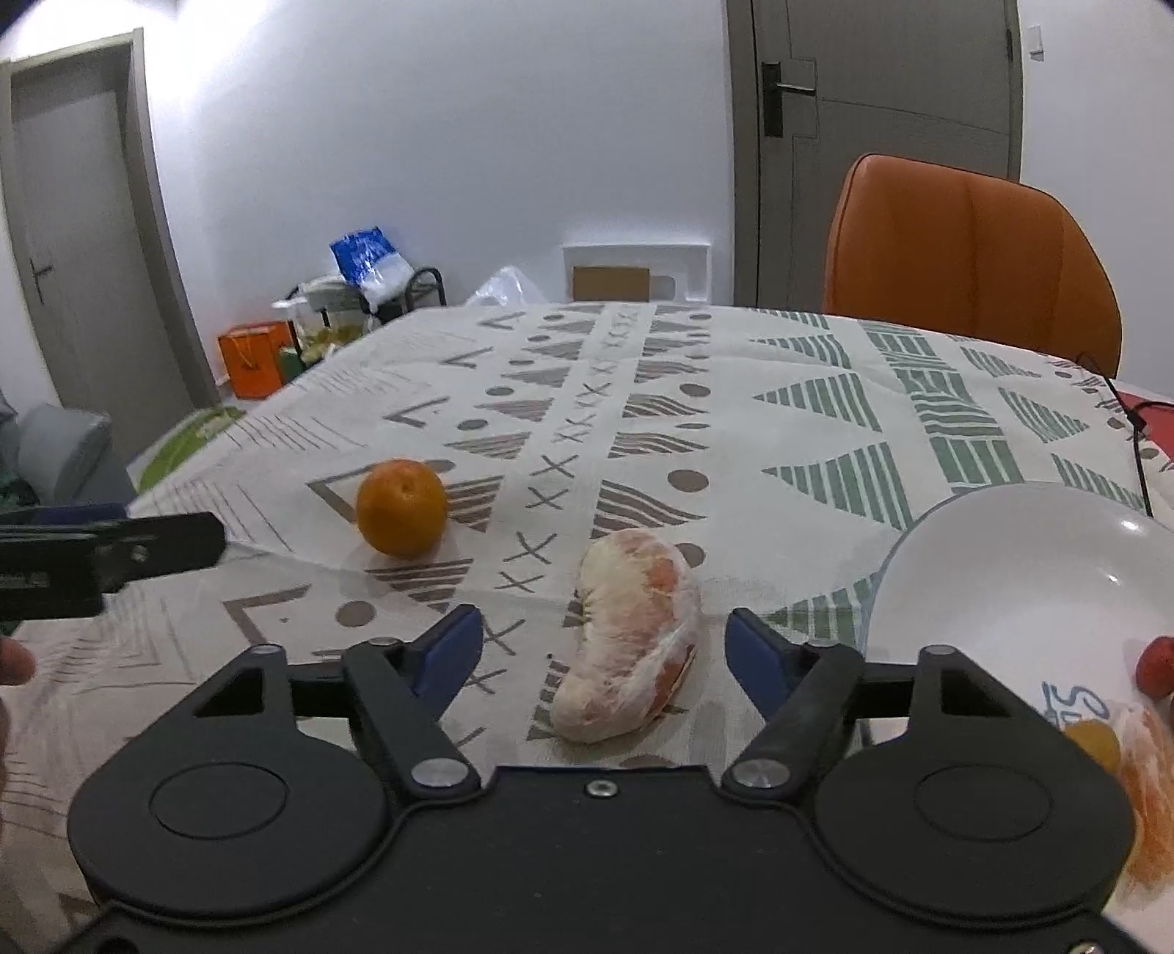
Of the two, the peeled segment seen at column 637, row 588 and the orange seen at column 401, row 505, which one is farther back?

The orange.

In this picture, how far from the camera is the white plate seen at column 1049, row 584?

0.162m.

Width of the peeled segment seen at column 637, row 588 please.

0.038m.

